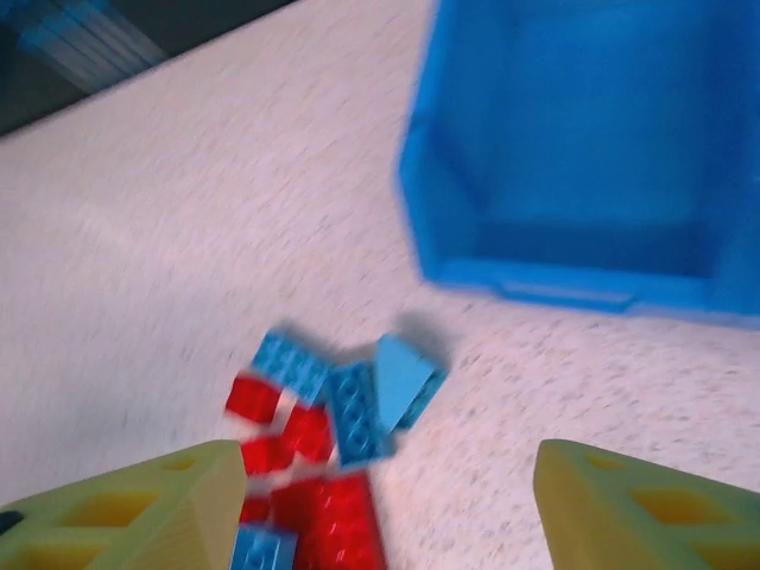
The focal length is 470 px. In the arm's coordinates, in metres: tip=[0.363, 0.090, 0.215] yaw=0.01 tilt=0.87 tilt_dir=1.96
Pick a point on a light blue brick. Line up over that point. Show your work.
Light blue brick: pixel (407, 380)
Where the gripper would land: (529, 452)
Error right in the picture ≈ -0.063 m
Error up in the picture ≈ 0.042 m
Picture right, in the arm's axes = (cos(yaw), sin(yaw)) = (cos(0.01), sin(0.01)) = (1.000, 0.010)
Picture up, in the arm's axes = (-sin(yaw), cos(yaw)) = (-0.010, 1.000)
Move = error right · picture right + error up · picture up = -0.063 · (1.000, 0.010) + 0.042 · (-0.010, 1.000) = (-0.063, 0.041) m
Target = tip + move = (0.363, 0.090) + (-0.063, 0.041) = (0.300, 0.131) m
Distance to move = √((-0.063)² + 0.041²) = 0.075 m
Lined up before moving (within 0.02 m)? 0.075 ≥ 0.02, so no
